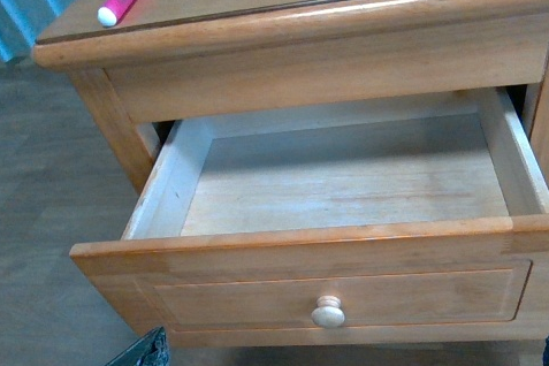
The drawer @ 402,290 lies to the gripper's right.
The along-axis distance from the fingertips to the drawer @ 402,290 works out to 19.6 cm.
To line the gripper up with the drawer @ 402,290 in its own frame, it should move 5.9 cm right and 13.4 cm down.
